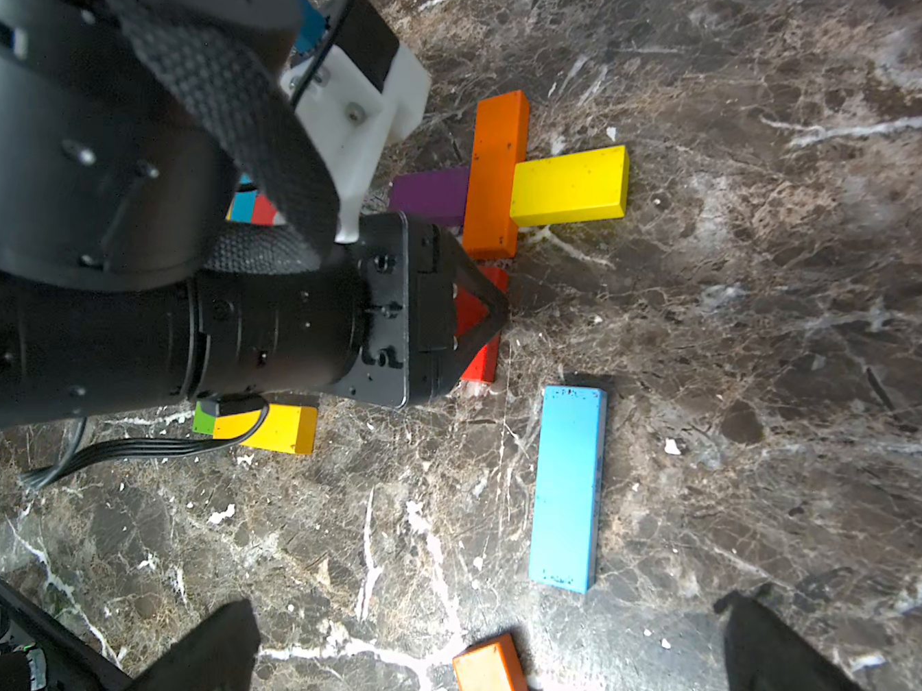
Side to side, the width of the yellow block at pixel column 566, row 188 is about 1.3 inches.
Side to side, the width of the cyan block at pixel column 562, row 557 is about 1.1 inches.
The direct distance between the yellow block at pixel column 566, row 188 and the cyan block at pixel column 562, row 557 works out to 6.7 inches.
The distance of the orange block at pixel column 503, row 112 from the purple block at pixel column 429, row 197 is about 2.5 inches.
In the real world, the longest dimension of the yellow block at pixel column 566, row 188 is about 2.4 inches.
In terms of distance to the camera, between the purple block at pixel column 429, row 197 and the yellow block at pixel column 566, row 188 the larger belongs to the purple block.
